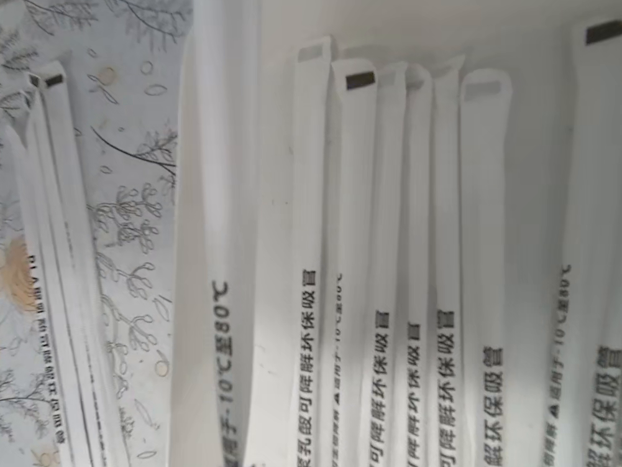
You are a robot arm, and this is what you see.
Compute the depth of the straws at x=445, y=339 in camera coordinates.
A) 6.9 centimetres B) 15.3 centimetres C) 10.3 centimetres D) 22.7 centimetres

B)

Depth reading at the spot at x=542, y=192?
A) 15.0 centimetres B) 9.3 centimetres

A)

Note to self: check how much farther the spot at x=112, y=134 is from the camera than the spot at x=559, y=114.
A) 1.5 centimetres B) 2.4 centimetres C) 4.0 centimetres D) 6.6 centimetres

C)

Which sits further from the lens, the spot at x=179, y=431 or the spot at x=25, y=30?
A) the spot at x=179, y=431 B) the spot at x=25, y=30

B)

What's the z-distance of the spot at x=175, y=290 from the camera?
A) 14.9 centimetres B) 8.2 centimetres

A)

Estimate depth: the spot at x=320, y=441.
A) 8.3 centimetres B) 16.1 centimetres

B)

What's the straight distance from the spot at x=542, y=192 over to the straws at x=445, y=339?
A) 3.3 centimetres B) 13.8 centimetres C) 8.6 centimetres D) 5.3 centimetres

D)

